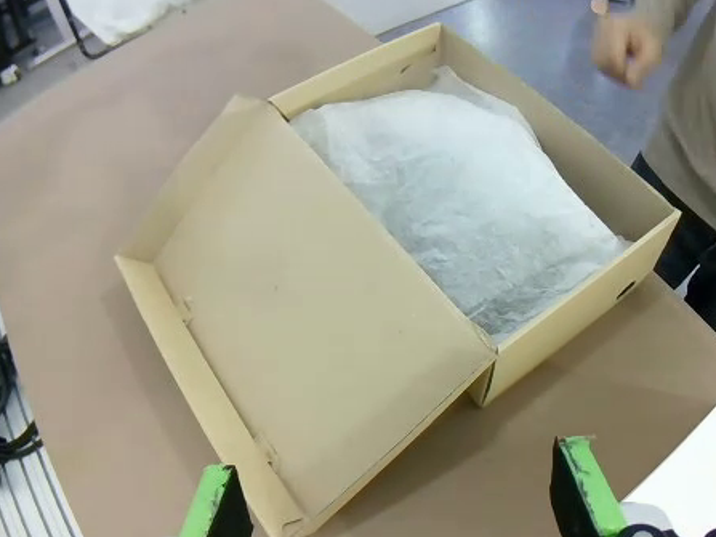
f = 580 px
(1) What's the range from the camera to the open box near (x=322, y=335)?
a: 760 mm b: 2119 mm c: 455 mm d: 1269 mm
Solution: c
(2) Let me know the depth of pixel (x=212, y=68).
a: 1669 mm b: 3554 mm c: 784 mm
Solution: c
(3) Need depth of pixel (x=160, y=7) from the camera.
a: 1350 mm b: 2541 mm
Solution: b
(4) What distance is pixel (x=380, y=199) from the camera at?
a: 346 mm b: 516 mm
Solution: b
(5) Need depth of pixel (x=358, y=355) from the camera.
a: 432 mm b: 288 mm
Solution: a
